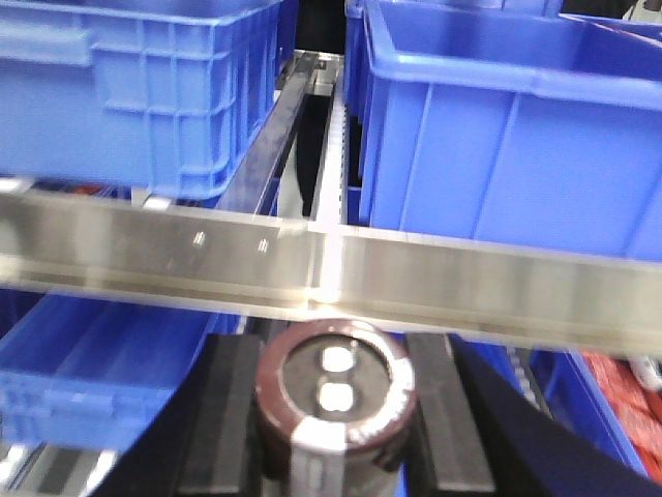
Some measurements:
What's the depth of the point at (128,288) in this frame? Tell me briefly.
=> Depth: 18.6 in.
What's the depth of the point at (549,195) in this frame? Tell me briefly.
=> Depth: 17.4 in.
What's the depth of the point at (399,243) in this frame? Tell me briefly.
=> Depth: 18.0 in.
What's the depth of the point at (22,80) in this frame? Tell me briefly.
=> Depth: 17.9 in.
